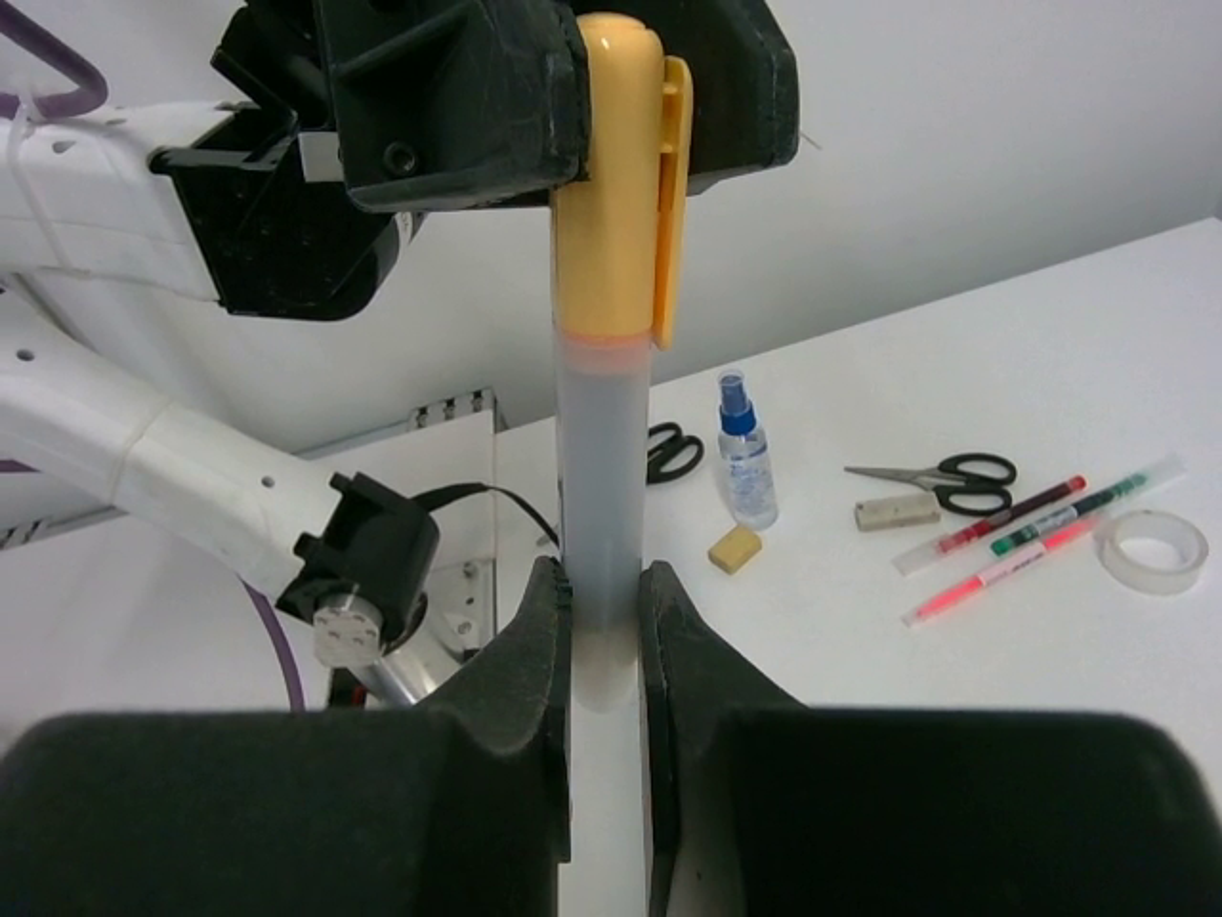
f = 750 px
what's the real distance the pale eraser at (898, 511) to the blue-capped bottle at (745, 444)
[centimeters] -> 11.9 centimetres
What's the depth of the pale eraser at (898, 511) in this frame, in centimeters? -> 51.3 centimetres
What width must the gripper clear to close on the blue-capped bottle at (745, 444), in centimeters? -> 3.2 centimetres
